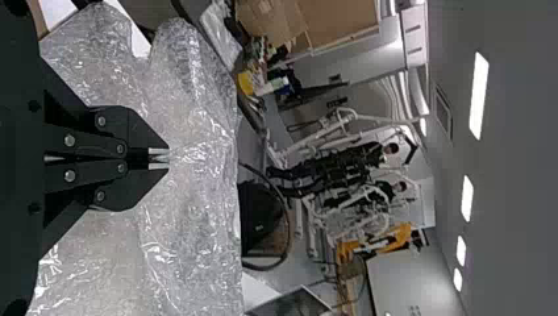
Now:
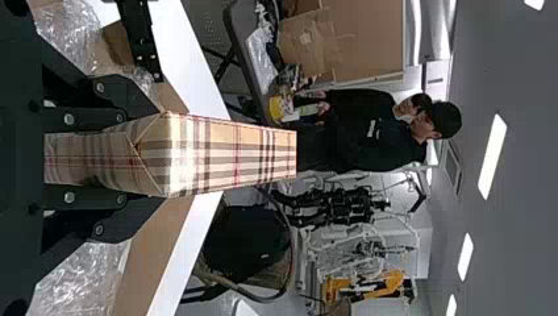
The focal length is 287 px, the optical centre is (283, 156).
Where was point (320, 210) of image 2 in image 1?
[316, 177]
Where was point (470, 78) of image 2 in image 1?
[447, 19]
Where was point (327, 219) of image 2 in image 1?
[325, 185]
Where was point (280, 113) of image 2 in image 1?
[252, 88]
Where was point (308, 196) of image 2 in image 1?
[302, 166]
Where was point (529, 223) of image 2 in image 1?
[521, 154]
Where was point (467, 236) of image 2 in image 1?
[466, 178]
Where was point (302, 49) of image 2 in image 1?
[264, 18]
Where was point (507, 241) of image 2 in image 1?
[503, 176]
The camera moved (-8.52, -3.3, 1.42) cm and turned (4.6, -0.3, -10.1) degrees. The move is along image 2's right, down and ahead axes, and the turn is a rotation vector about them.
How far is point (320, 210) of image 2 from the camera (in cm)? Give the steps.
Match in image 1: (316, 177)
Lens distortion: small
With the camera's turn undone = (316, 177) rotated by (-4.6, 0.3, 10.1) degrees = (312, 206)
Shift in x = 312 − 320 = -8 px, too small to triangulate
Depth ≈ 328.8 cm
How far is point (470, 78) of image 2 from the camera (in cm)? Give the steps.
Match in image 1: (447, 19)
Lens distortion: small
With the camera's turn undone = (447, 19) rotated by (-4.6, 0.3, 10.1) degrees = (463, 76)
Shift in x = 463 − 470 = -7 px, too small to triangulate
Depth ≈ 373.0 cm
